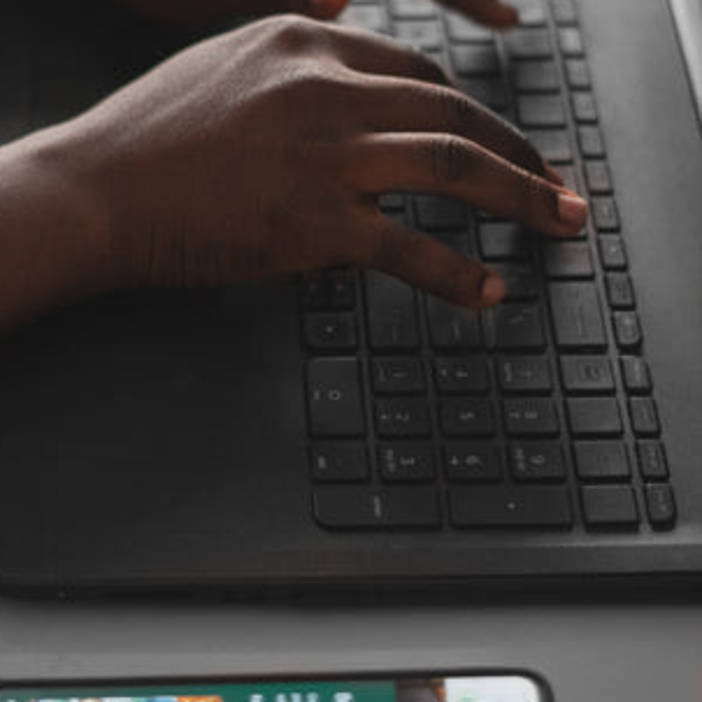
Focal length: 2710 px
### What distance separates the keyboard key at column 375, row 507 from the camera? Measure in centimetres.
The camera is 85.0 centimetres from the keyboard key at column 375, row 507.

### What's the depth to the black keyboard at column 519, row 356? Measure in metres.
About 0.895 metres.

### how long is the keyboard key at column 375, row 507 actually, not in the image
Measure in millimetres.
I'd guess 39 millimetres.

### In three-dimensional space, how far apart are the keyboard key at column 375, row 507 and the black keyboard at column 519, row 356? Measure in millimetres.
Somewhere around 80 millimetres.

